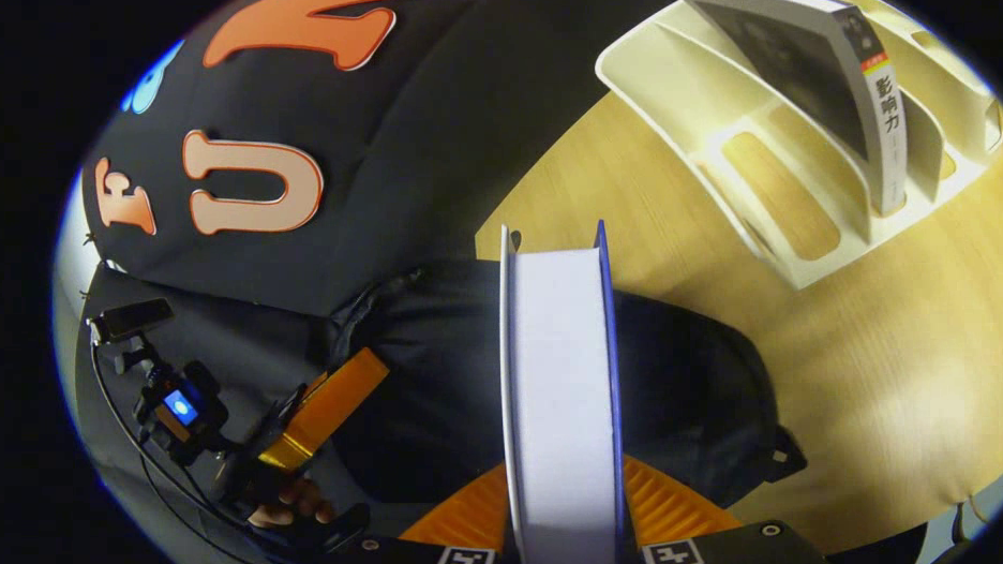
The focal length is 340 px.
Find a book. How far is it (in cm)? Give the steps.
Position in the image: (559, 368)
Edges: (503, 433), (619, 427)
Span in pixels = √((619 − 503)² + (433 − 427)²) = 116 px
Real span ≈ 3.9 cm
Distance = focal length × real span ÷ span in pixels = 340 × 3.9 ÷ 116 = 11.4 cm
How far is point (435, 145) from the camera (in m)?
0.496
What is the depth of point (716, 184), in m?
0.321
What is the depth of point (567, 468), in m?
0.107
